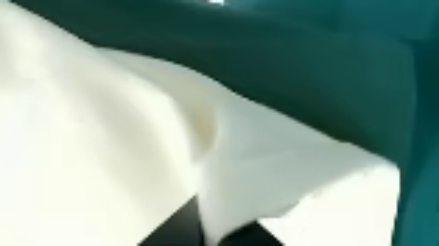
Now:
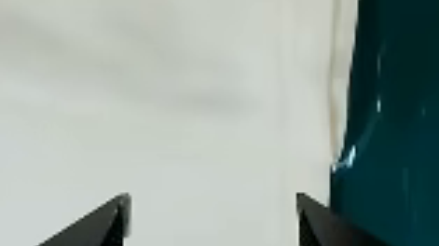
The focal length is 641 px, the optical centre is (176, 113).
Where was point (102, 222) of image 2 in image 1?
on the gripper
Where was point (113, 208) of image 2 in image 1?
on the gripper
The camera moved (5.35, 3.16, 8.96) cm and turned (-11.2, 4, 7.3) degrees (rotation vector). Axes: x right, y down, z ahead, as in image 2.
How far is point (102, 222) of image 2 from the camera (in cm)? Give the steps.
Same point in image 1: it moves with the camera, so can't triangulate
Depth by eye ≈ 14.6 cm
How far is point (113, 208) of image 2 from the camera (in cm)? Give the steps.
Same point in image 1: it moves with the camera, so can't triangulate
Depth by eye ≈ 15.7 cm
